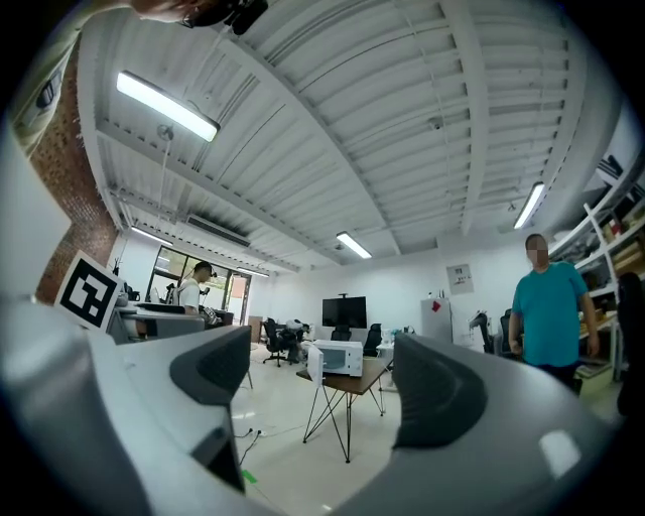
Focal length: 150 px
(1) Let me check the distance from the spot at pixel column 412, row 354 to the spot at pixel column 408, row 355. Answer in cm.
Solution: 0.4 cm
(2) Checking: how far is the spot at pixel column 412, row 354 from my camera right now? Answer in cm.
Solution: 5.9 cm
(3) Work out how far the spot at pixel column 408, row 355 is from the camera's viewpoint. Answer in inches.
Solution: 2.4 in
